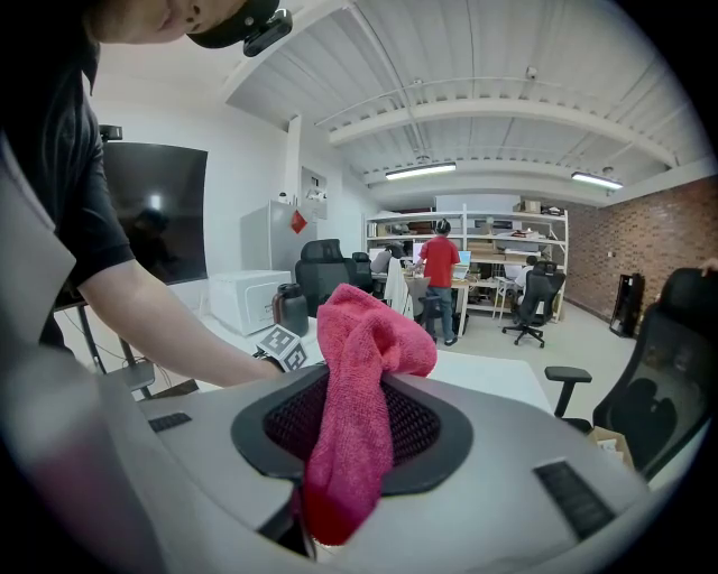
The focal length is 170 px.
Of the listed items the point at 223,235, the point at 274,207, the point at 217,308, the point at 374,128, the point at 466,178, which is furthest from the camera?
the point at 466,178

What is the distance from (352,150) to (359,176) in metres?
0.801

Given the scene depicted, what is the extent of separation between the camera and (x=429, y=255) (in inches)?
74.90

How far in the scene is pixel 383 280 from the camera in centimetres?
283.3

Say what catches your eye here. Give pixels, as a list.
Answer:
- cloth (359, 371)

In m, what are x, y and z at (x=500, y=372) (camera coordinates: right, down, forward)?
(0.459, 0.278, 0.393)

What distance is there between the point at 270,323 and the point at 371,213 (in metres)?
3.694

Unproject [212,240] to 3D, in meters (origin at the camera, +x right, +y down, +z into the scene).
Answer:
(-1.237, -0.381, 1.204)

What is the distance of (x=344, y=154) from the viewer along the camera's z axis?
8.294 ft

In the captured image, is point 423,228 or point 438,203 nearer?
point 438,203

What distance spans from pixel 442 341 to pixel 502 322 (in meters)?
1.374

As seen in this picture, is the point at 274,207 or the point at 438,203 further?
the point at 438,203

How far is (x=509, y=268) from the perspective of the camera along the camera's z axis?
2.152m

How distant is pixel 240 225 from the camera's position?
140.7cm

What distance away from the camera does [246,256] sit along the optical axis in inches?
55.18

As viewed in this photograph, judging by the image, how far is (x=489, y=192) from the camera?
272.6 cm

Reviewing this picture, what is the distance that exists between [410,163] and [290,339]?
3657 mm

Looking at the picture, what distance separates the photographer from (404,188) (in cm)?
340.7
